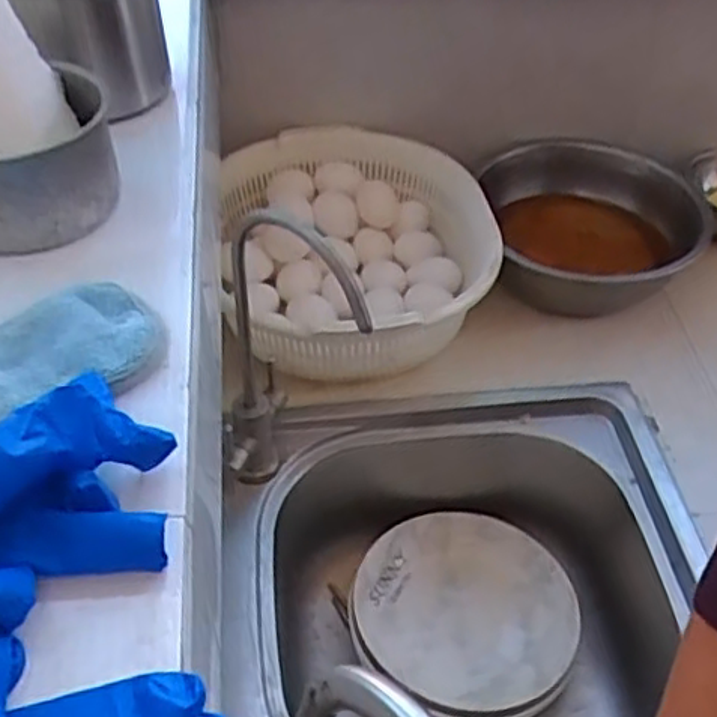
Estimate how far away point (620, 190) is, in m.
0.852
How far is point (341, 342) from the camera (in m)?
0.808
